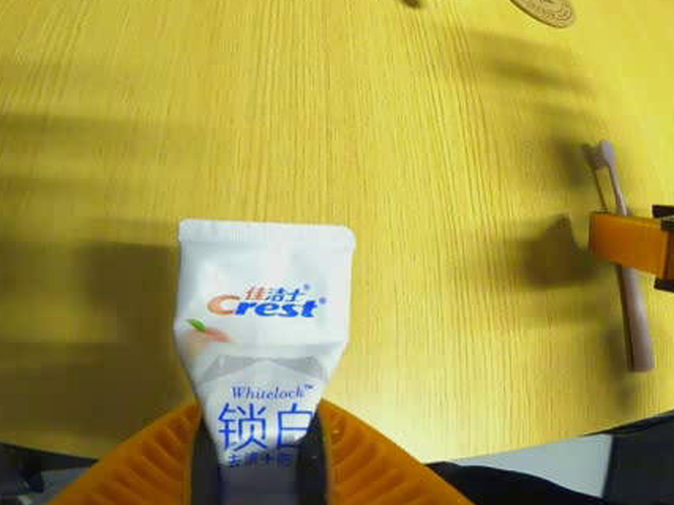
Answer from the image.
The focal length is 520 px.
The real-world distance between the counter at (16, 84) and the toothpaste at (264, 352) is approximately 9 inches.
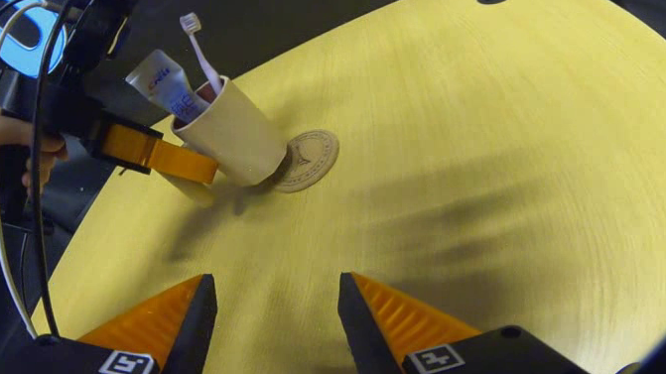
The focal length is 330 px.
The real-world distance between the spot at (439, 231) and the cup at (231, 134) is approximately 8 inches.
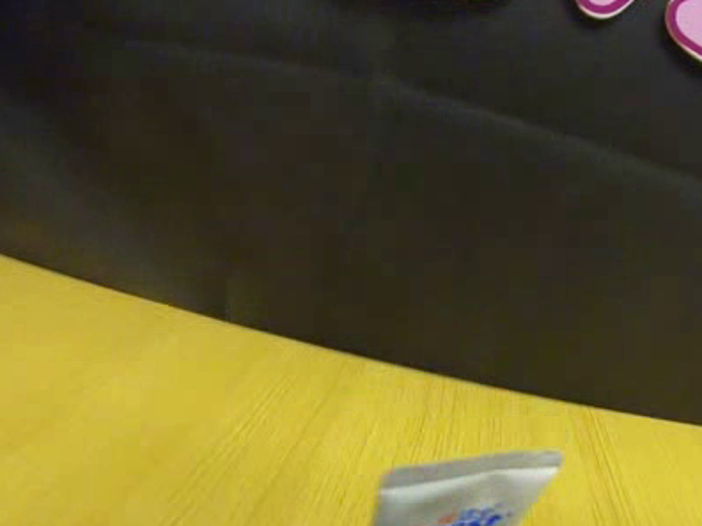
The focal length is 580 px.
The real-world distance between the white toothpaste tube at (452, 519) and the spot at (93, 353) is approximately 15 inches.
